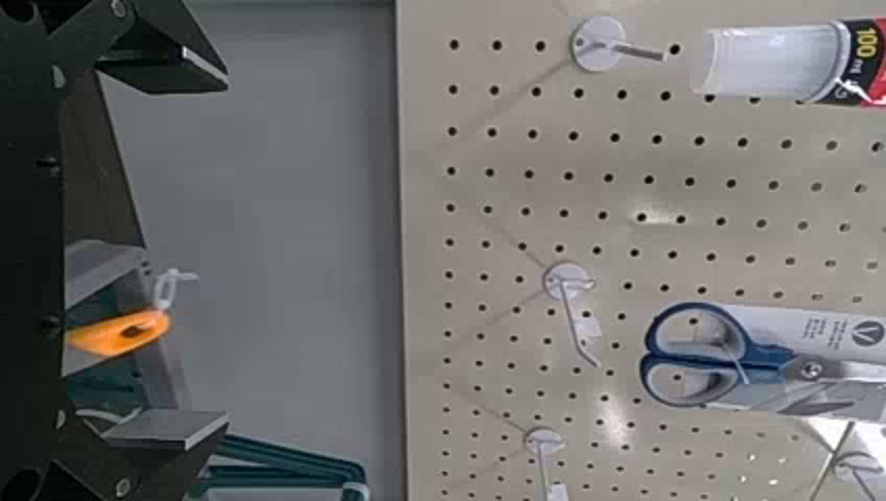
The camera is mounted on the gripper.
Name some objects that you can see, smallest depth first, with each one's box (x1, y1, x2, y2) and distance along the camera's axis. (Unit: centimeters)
- clear plastic bottle: [690, 19, 886, 109]; 20.9 cm
- orange plastic handle: [67, 309, 171, 357]; 22.6 cm
- blue-handled scissors: [639, 303, 798, 407]; 27.9 cm
- metal pegboard hook: [570, 17, 664, 71]; 29.0 cm
- beige pegboard: [397, 0, 886, 501]; 34.5 cm
- metal pegboard hook: [543, 263, 602, 367]; 36.4 cm
- metal pegboard hook: [834, 451, 884, 501]; 41.1 cm

